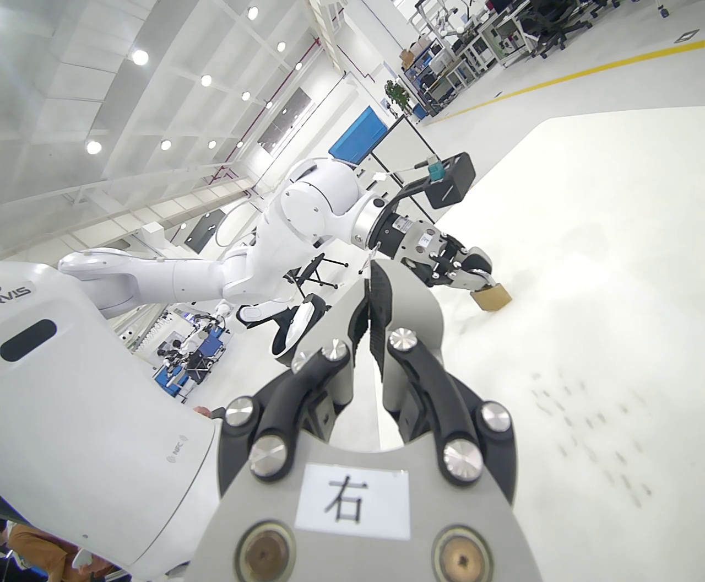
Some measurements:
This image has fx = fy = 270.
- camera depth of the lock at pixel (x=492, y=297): 0.3 m
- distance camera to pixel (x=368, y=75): 5.4 m
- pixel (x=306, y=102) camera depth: 5.5 m
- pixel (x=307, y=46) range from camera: 5.2 m
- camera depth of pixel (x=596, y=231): 0.3 m
